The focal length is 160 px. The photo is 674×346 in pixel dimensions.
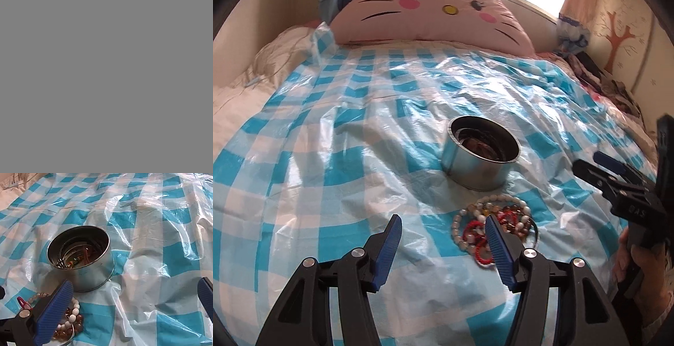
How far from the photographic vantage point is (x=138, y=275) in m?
0.213

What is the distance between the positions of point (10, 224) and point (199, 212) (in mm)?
478

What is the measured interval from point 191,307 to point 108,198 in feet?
1.065

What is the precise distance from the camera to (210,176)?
0.399 metres

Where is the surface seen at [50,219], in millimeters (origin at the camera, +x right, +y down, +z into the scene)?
(-144, -95, 369)

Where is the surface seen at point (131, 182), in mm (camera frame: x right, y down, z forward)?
(77, -251, 467)

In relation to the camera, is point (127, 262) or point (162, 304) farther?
point (127, 262)

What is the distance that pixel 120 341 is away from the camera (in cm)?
14.9

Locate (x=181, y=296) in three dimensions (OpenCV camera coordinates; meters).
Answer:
(0.088, 0.048, 0.170)

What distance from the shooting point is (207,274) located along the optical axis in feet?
0.541

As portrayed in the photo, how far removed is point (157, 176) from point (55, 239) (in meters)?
0.419

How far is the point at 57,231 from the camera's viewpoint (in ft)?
1.056

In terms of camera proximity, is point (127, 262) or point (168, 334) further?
point (127, 262)

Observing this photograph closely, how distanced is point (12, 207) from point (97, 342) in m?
0.508

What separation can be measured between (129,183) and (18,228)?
0.371 metres

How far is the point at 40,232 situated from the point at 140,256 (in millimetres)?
230

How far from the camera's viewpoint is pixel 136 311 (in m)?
0.178

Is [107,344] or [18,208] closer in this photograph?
[107,344]

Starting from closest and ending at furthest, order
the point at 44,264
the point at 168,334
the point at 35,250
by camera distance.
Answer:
1. the point at 168,334
2. the point at 44,264
3. the point at 35,250

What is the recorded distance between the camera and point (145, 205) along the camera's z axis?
313 mm

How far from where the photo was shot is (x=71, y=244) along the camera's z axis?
256 millimetres

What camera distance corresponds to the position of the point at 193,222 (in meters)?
0.227

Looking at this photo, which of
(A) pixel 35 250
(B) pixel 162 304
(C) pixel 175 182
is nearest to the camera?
(B) pixel 162 304
